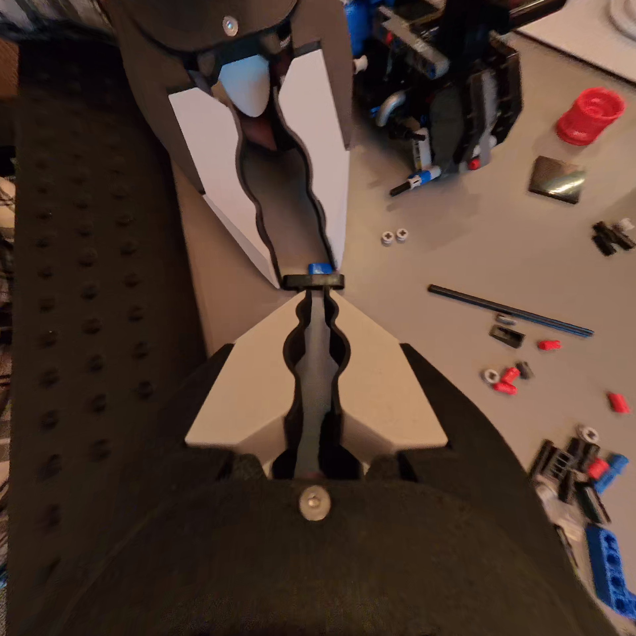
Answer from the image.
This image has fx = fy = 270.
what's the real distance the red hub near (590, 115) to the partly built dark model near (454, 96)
~0.120 m
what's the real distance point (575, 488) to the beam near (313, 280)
~0.177 m
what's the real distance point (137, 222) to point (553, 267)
~0.271 m
